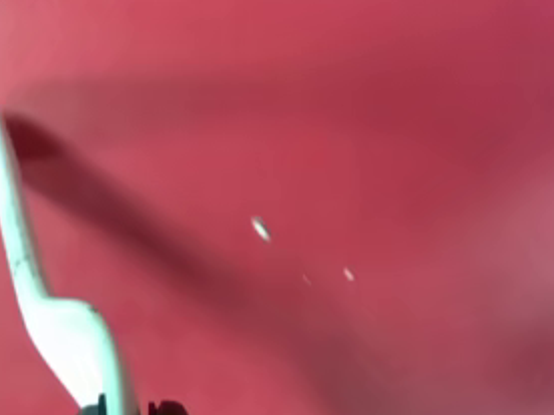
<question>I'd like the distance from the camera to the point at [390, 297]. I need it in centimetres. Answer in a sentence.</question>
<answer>The distance between the lens and the point at [390, 297] is 22.2 cm.</answer>
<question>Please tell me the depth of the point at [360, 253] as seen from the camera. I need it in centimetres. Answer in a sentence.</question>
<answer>The distance between the camera and the point at [360, 253] comes out to 21.9 cm.</answer>
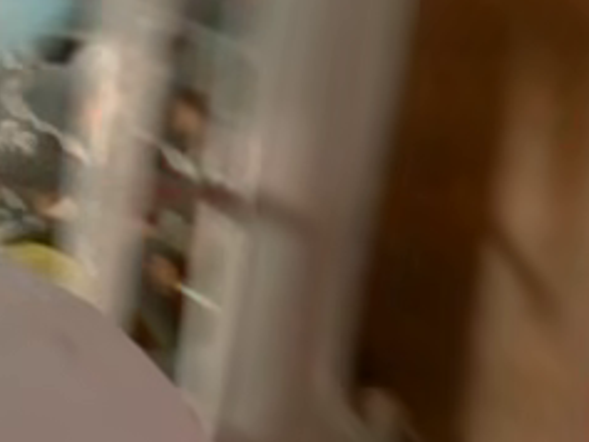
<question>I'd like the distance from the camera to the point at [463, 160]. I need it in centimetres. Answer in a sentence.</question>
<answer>The distance between the lens and the point at [463, 160] is 20.6 cm.</answer>
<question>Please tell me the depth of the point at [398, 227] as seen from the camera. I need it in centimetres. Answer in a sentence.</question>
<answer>The distance between the camera and the point at [398, 227] comes out to 21.6 cm.</answer>
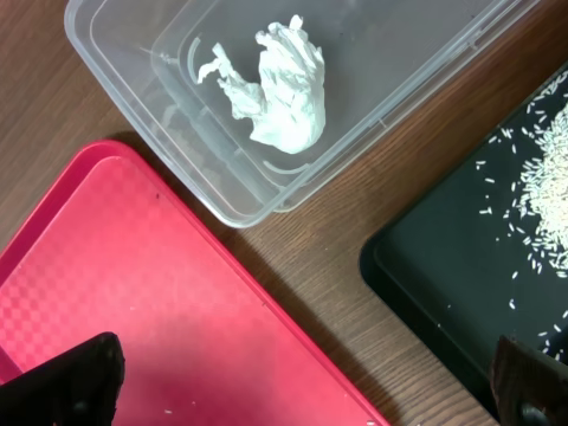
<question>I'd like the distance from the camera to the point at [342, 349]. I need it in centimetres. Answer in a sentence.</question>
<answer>The distance between the lens and the point at [342, 349] is 33.4 cm.</answer>
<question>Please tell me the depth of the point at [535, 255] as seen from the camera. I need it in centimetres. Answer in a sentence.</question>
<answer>The distance between the camera and the point at [535, 255] comes out to 28.2 cm.</answer>
